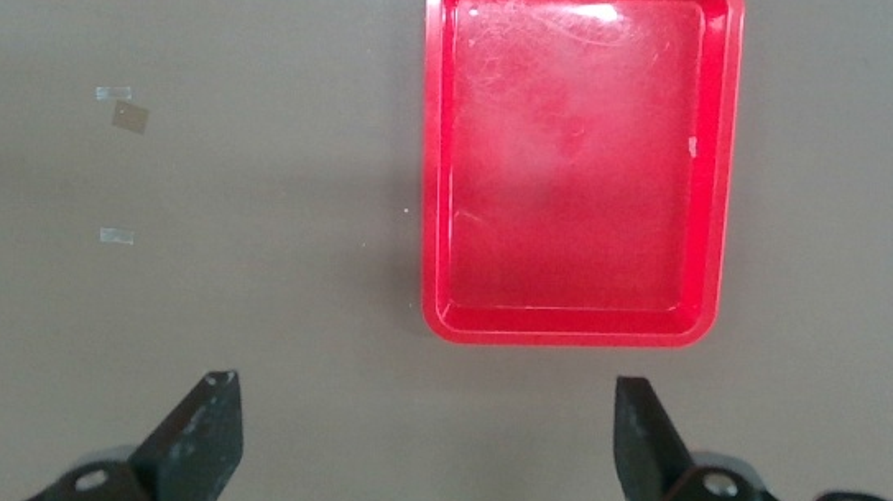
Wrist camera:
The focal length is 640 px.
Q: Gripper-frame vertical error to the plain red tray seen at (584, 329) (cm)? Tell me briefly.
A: Shift 14.2 cm down.
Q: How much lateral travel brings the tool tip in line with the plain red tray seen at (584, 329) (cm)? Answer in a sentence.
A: In the left-right direction, the plain red tray seen at (584, 329) is displaced from the claw by 11.3 cm right.
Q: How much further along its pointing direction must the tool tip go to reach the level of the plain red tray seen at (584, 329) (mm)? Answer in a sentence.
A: Ignoring sideways offset, the plain red tray seen at (584, 329) is ahead of the fingertips along the gripper's axis by 396 mm.
